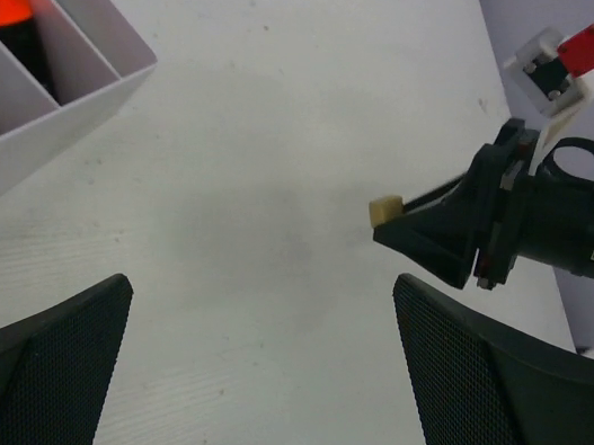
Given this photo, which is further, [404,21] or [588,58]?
[404,21]

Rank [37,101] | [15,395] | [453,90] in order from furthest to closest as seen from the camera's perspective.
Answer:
[453,90], [37,101], [15,395]

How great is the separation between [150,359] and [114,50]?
0.212 metres

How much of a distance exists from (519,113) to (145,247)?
0.743m

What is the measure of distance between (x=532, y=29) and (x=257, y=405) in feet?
2.631

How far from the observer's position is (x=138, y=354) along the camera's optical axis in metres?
0.299

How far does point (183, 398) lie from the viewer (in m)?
0.313

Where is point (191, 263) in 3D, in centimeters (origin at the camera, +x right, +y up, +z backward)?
(-8.3, -3.2, -34.0)

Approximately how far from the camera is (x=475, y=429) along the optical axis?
94 millimetres

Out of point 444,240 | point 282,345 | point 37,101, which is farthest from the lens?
point 282,345

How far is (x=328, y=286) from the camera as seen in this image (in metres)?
0.425

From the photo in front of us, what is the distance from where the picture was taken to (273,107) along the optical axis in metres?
0.431

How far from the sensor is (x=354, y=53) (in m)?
0.534

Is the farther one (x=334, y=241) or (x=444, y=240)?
(x=334, y=241)

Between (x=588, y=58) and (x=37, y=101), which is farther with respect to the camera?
(x=588, y=58)

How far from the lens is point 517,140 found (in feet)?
0.929

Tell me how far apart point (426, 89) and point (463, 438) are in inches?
23.37

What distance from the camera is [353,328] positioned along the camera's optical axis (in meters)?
0.434

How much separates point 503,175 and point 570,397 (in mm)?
227

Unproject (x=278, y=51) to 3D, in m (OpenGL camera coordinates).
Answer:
(-0.019, 0.176, -0.453)

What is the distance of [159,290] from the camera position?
31.9 centimetres

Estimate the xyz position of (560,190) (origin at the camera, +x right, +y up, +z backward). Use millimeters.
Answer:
(159, 19, -269)

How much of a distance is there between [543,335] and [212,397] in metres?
0.576
